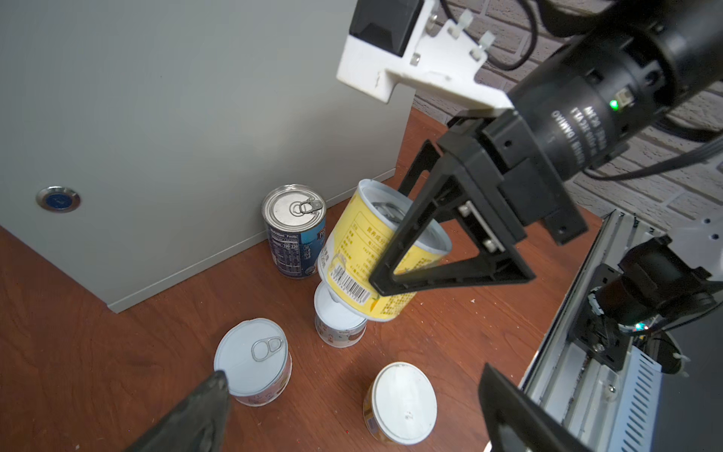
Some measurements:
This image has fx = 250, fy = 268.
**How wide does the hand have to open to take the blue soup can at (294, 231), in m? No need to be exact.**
That'd be about 0.08 meters.

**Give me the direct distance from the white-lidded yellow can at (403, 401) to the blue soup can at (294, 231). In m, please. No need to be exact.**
~0.21 meters

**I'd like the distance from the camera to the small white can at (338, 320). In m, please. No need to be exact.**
Depth: 0.31 meters.

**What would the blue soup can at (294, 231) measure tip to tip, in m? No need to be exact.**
0.13 meters, roughly.

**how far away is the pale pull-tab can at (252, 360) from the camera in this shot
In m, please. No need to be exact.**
Close to 0.27 meters.

